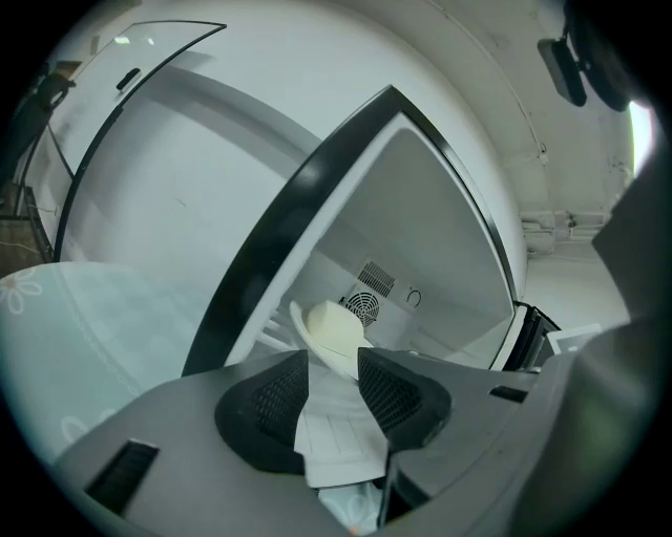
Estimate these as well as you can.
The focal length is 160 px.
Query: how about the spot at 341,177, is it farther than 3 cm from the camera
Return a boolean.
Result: True
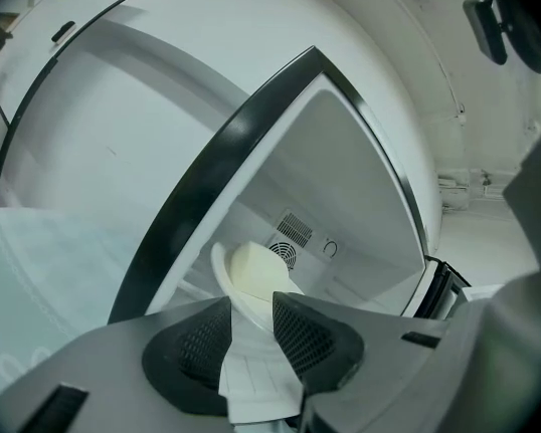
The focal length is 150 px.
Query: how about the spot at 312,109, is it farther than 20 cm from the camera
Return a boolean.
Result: False
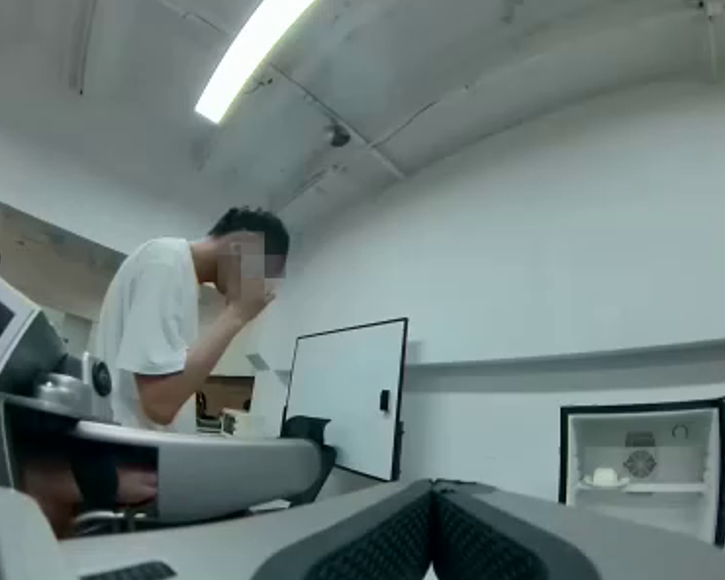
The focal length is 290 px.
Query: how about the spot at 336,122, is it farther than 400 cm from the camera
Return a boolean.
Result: False
